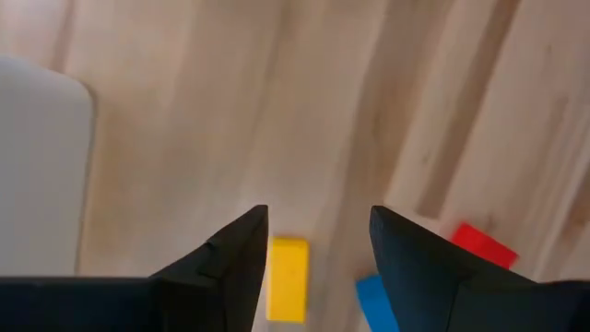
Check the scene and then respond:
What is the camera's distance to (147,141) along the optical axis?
0.232 m

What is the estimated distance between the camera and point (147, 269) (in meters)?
0.244

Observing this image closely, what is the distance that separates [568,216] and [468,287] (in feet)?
0.773

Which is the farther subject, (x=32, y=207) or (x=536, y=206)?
(x=536, y=206)

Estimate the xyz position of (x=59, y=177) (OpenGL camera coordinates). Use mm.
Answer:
(-170, -6, -211)

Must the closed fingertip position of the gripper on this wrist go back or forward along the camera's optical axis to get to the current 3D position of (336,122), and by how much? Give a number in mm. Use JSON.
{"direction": "forward", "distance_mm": 114}

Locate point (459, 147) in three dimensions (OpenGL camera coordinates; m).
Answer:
(0.120, 0.016, -0.220)

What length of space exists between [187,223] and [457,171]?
21.2cm

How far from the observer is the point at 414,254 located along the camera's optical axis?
0.076m

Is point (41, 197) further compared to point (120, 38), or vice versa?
point (120, 38)

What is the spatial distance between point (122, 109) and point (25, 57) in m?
0.085

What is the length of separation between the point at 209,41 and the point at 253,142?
8.1 centimetres

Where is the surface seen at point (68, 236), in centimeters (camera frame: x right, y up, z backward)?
(-18.4, -5.4, -23.7)

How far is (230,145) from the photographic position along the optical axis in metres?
0.229

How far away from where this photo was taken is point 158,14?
221mm

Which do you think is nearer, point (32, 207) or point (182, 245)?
point (32, 207)

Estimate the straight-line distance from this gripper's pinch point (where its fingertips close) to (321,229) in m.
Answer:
0.126

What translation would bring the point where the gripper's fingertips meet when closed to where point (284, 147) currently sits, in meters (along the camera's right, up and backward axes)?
(-0.020, 0.036, -0.118)

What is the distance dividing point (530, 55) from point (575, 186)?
0.334 ft

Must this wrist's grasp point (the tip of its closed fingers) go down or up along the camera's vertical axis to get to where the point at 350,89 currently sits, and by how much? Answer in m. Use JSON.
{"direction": "up", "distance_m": 0.077}

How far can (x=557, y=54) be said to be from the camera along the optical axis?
0.688ft

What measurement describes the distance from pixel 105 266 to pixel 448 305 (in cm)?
26.9

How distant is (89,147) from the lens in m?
0.235

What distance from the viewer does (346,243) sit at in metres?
0.233

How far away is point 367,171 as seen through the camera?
22.6 cm
